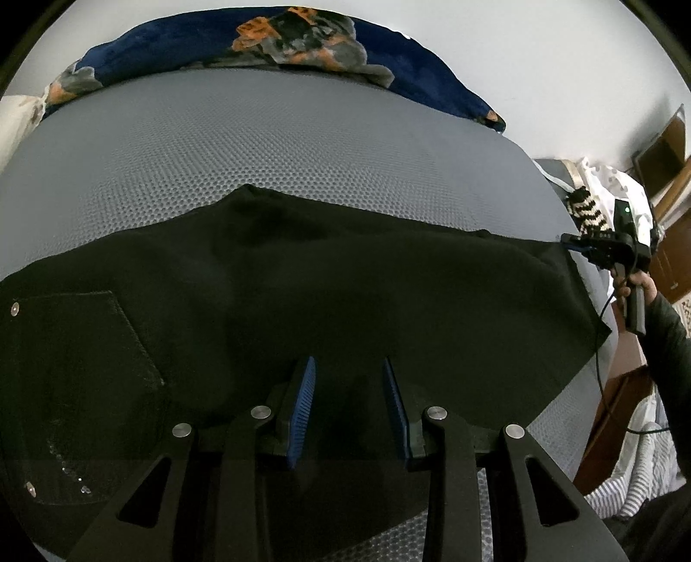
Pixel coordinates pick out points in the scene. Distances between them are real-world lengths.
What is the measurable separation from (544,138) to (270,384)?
3.464 ft

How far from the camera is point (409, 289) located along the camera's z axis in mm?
179

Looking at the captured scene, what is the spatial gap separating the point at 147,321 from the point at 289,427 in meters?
0.10

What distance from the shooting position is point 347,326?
5.95 inches

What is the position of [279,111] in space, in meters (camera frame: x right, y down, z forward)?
(-0.077, -0.209, 0.249)

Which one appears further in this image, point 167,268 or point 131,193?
point 131,193

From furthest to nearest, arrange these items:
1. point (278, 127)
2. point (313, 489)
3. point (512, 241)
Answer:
1. point (512, 241)
2. point (278, 127)
3. point (313, 489)

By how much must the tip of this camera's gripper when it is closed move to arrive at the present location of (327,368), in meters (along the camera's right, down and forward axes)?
(-0.010, 0.006, 0.008)

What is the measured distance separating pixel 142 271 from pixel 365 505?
0.592ft

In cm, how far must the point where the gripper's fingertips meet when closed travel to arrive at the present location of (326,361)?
1.4

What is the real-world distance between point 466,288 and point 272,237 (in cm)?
15.2

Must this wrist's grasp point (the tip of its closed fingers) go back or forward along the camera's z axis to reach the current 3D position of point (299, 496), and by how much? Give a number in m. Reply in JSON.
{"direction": "back", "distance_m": 0.028}

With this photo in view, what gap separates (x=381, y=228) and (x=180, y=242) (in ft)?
0.47

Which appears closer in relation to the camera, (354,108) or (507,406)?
(507,406)

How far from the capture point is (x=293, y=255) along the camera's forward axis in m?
0.16

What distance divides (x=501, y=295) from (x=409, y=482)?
17.4cm

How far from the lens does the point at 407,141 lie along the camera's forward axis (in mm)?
301

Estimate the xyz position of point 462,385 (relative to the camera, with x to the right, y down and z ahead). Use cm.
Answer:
(8.1, 6.4, 16.5)

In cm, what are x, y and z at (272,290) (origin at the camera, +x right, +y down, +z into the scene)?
(-4.1, -0.1, 14.6)

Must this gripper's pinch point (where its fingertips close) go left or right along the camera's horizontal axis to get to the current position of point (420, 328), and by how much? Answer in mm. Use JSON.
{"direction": "right", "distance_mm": 50}

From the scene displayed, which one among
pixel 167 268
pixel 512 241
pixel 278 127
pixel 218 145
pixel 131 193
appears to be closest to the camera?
pixel 167 268

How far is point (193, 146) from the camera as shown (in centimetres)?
18.8

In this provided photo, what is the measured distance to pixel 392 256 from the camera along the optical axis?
18.3 centimetres

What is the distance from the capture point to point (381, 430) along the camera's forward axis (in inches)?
5.23

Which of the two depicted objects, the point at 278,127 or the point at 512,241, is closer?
the point at 278,127

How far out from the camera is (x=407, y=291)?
178 mm

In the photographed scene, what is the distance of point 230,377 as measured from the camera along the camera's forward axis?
0.389 feet
